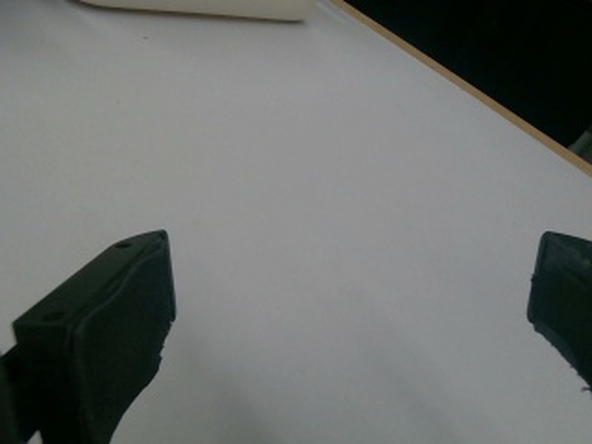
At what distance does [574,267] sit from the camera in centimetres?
7.7

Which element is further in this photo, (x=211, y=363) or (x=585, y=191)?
(x=585, y=191)

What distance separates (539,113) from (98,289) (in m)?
1.726

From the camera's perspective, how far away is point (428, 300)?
195mm

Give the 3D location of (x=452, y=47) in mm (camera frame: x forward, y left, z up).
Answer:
(1457, -581, 649)

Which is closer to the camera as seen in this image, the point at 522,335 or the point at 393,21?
the point at 522,335

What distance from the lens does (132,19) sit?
0.315 meters

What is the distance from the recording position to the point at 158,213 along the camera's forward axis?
0.185m

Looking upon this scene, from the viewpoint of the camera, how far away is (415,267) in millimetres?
209

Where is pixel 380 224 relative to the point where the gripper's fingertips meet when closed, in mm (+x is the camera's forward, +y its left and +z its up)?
(113, -33, 5)

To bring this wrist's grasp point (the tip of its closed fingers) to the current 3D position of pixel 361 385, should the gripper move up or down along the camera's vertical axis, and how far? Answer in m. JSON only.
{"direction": "down", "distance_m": 0.056}

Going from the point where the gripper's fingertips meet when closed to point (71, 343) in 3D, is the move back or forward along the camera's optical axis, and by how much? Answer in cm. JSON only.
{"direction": "back", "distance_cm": 5.2}

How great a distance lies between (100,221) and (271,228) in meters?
0.075

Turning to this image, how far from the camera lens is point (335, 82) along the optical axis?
1.133 feet

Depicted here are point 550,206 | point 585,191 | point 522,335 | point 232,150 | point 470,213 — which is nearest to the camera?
point 522,335

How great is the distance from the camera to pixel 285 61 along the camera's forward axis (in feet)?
1.125

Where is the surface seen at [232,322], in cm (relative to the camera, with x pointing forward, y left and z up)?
(15.7, 2.4, -3.9)

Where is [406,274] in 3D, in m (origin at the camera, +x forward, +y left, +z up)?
(0.203, -0.056, -0.027)

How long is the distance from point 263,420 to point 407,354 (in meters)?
0.069

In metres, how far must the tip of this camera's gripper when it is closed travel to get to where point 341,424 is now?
0.071

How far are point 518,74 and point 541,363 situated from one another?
1.548 meters

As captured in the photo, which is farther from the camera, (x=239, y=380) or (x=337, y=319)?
(x=337, y=319)

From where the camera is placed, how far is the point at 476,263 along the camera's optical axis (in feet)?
0.742

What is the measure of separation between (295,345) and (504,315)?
11.8 cm

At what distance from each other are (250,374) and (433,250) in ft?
0.422

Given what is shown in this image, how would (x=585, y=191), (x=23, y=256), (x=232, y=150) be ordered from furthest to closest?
(x=585, y=191), (x=232, y=150), (x=23, y=256)

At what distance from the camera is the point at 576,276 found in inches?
3.00
